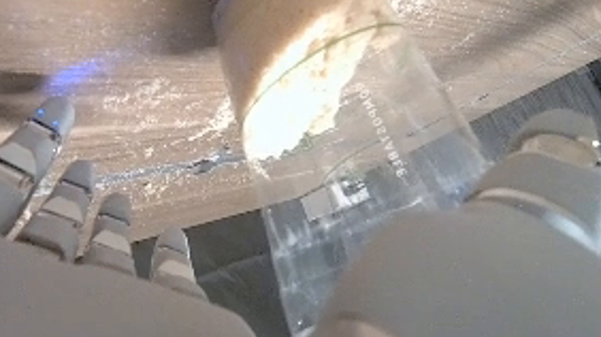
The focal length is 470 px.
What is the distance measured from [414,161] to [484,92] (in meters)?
0.592

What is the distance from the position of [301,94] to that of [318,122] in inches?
0.44

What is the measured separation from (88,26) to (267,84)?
67 mm

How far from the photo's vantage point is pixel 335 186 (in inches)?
6.71

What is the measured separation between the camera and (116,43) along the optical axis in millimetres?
175

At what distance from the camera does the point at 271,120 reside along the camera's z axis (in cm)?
17.4

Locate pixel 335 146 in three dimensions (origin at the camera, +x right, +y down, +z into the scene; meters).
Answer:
(0.010, -0.007, 0.173)

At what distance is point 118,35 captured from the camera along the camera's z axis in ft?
0.560

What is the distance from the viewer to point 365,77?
173 mm

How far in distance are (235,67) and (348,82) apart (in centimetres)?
4.0

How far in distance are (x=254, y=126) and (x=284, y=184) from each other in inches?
0.89

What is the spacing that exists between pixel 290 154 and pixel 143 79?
0.281 ft

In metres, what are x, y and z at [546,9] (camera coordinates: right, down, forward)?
(0.184, -0.116, 0.438)

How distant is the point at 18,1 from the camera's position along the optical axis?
0.128 meters

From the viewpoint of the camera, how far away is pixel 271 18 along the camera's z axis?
0.166m

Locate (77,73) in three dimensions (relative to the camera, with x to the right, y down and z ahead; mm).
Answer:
(-92, -37, 181)

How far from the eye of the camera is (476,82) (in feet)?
2.000

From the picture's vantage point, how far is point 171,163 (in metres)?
0.361
